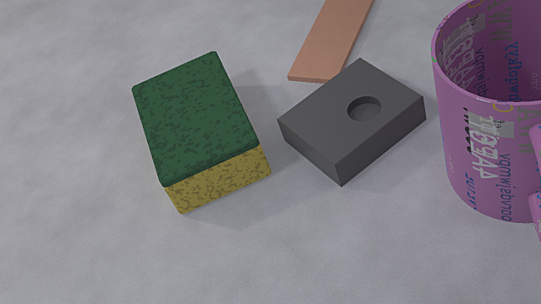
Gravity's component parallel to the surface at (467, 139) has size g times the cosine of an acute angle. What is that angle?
0°
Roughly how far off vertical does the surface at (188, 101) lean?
90°
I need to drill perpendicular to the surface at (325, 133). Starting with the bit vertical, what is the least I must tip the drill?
0°
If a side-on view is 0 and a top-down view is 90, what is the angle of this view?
46°
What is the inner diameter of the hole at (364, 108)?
2 cm
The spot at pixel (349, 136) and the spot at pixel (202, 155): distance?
8 cm
